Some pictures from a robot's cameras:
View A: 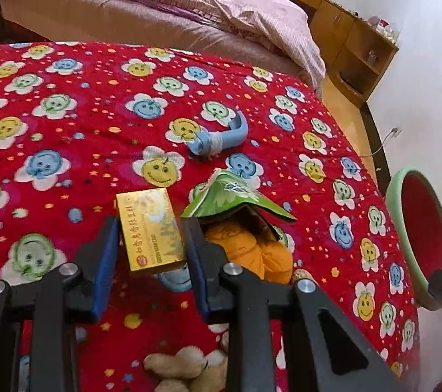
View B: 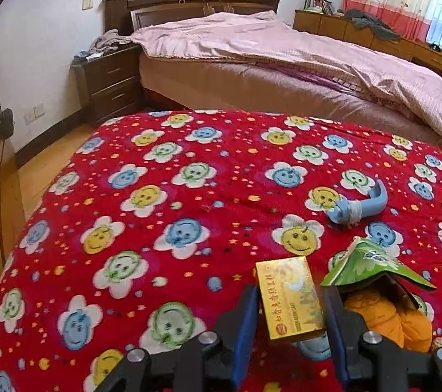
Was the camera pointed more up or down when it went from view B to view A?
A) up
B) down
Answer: B) down
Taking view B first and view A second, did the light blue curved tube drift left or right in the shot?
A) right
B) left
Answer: B) left
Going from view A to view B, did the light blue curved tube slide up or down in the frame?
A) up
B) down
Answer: B) down
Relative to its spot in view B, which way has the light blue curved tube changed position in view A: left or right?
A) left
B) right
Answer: A) left
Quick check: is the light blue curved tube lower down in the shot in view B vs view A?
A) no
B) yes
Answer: B) yes
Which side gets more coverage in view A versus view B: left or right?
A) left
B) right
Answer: B) right
